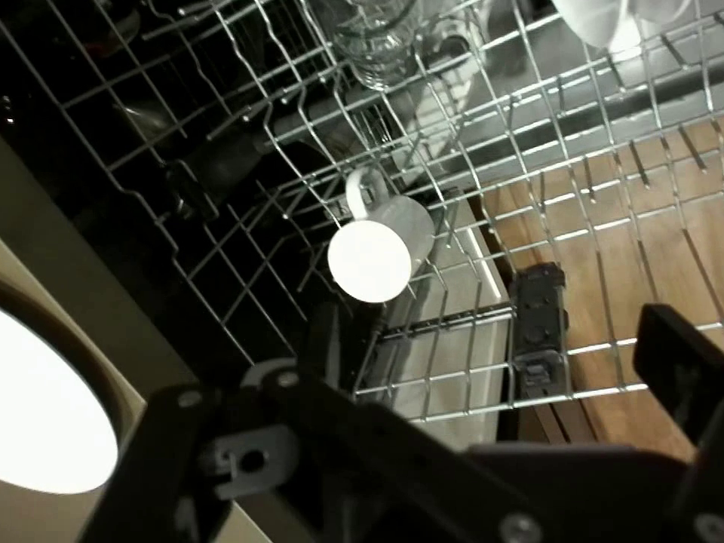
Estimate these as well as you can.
Comparing pixel column 449, row 161 and pixel column 35, row 353, the more distant object is pixel column 449, row 161.
The actual distance between pixel column 716, row 469 and pixel column 224, row 320 is close to 50.4 cm.
Depth-wise, pixel column 224, row 320 exceeds pixel column 716, row 469 by 46.7 cm.
